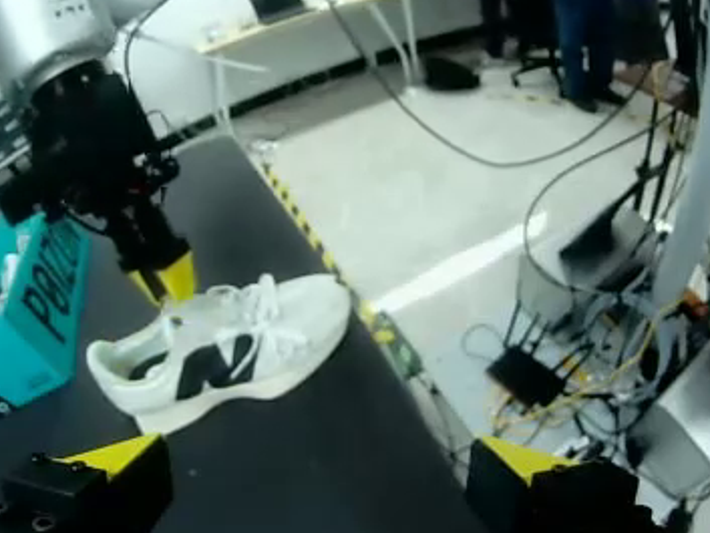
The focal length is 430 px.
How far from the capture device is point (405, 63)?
307.8 centimetres

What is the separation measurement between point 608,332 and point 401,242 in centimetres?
95.3

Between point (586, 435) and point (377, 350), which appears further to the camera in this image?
point (586, 435)

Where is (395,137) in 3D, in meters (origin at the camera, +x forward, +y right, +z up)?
(2.494, 0.251, 0.779)

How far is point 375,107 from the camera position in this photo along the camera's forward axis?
2888 millimetres

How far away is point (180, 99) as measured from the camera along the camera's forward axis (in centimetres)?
286.2

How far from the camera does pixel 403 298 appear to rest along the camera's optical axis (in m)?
1.558

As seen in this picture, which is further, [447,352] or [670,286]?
[447,352]

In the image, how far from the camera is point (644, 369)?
2.876ft

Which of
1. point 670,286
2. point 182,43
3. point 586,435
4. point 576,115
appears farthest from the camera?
point 182,43

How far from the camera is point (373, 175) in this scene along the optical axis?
2.223 metres

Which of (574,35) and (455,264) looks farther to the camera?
(574,35)

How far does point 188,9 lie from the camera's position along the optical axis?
247.7 cm

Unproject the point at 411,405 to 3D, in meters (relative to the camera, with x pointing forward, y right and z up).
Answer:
(0.397, 0.056, -0.134)

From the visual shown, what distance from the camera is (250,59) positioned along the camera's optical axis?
3011 mm

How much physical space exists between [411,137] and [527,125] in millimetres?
732

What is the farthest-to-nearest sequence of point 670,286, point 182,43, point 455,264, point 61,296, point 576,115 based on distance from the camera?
point 182,43
point 576,115
point 455,264
point 670,286
point 61,296

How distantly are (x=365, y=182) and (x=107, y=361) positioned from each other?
191.9 centimetres

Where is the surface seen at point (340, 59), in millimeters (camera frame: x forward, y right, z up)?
(3341, -94, 1776)

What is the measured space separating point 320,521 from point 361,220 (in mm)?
1700

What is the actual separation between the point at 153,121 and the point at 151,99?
188mm

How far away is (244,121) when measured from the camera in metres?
3.247

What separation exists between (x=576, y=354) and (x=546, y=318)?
13.6cm
